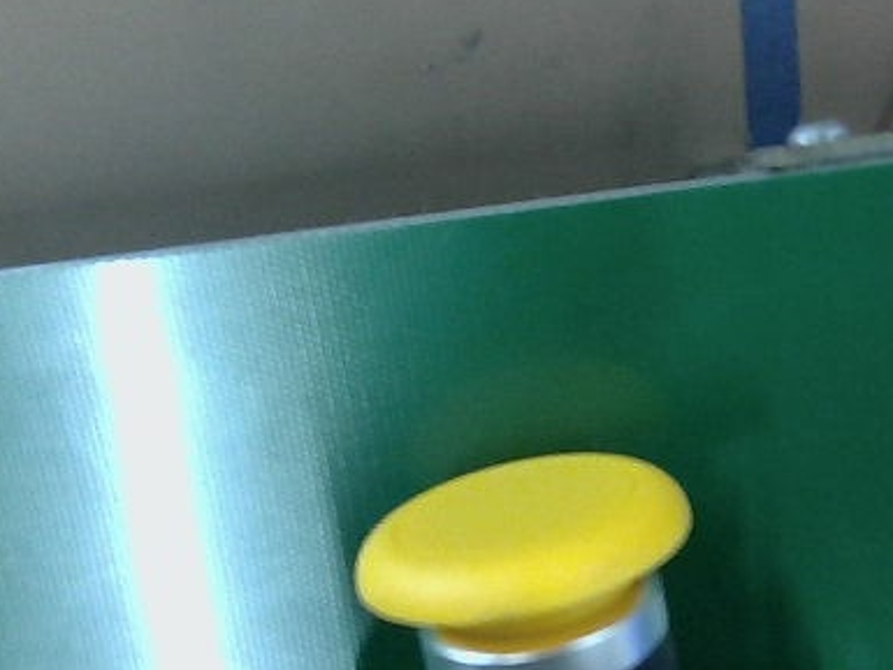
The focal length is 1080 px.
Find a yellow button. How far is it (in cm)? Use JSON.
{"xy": [518, 555], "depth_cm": 12.6}
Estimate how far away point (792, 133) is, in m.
0.205
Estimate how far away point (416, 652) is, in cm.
15.2
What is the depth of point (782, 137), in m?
0.206
